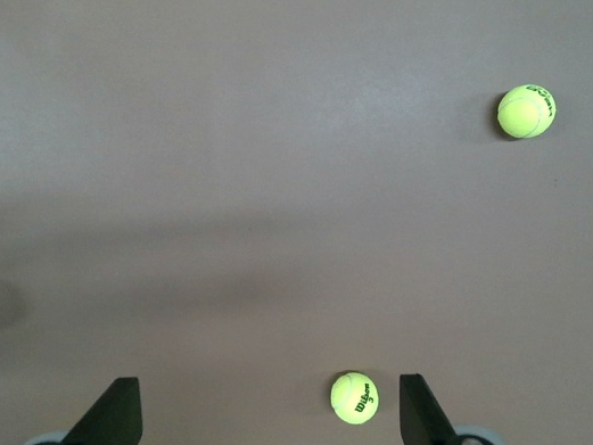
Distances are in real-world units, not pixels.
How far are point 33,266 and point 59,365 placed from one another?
0.159 m

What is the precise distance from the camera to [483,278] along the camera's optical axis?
0.629 meters

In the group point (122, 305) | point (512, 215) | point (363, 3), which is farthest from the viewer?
point (122, 305)

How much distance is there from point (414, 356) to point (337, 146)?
33.1 cm

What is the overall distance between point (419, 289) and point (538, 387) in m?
0.243

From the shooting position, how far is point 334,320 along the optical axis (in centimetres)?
64.7

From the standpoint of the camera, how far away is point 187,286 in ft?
2.121

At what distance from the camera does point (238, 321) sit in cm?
65.3

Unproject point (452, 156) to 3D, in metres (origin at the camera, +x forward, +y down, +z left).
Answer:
(0.601, -0.091, -0.214)

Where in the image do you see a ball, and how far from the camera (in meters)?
(354, 397), 0.603 meters

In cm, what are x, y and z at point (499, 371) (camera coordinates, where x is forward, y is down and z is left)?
(65.4, 22.4, -30.4)

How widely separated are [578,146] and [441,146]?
0.617ft

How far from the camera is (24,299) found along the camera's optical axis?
658 millimetres

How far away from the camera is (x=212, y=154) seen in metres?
0.612

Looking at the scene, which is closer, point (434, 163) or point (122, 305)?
point (434, 163)

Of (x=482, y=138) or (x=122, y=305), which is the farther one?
(x=122, y=305)

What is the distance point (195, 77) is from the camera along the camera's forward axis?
595 mm

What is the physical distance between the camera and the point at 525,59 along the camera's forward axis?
576mm
